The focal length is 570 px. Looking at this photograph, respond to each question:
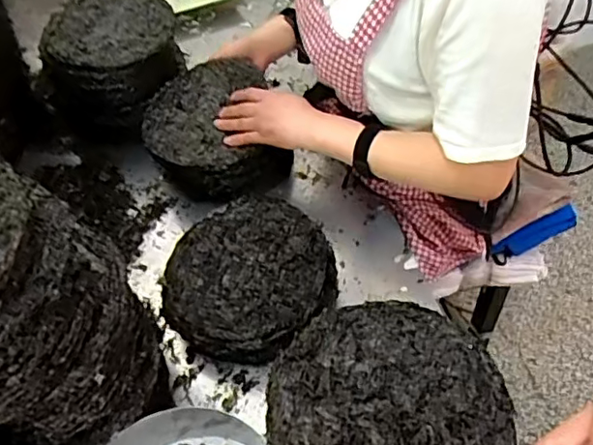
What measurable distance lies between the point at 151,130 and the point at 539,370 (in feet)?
3.541

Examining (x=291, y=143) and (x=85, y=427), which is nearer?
(x=85, y=427)

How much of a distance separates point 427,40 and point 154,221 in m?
0.467

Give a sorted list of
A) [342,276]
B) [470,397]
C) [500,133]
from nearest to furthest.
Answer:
[470,397]
[500,133]
[342,276]

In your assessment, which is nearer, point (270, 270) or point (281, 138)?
point (270, 270)

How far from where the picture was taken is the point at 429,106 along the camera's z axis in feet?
2.317

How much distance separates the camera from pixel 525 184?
3.082 ft

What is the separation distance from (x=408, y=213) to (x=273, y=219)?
21.5 centimetres

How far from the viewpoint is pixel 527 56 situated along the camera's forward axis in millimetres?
588

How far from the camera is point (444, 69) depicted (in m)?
0.611

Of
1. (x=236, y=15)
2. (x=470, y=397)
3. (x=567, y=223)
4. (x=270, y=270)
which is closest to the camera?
(x=470, y=397)

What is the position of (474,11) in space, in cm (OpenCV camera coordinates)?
(17.8, -21.2, 57.2)

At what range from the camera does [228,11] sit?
1.208 meters

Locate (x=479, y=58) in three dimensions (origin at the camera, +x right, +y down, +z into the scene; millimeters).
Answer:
(189, -169, 590)

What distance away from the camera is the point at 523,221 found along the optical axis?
37.14 inches

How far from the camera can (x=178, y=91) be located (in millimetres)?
871

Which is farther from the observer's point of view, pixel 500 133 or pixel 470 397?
pixel 500 133

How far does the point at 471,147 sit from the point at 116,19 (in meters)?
0.580

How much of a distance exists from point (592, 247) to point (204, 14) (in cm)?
118.8

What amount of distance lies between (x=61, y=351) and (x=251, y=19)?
854 mm

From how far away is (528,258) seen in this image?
1.018m

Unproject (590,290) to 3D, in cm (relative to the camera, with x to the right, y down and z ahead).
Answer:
(77.0, 17.9, 149.5)

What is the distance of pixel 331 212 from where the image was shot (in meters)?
0.836
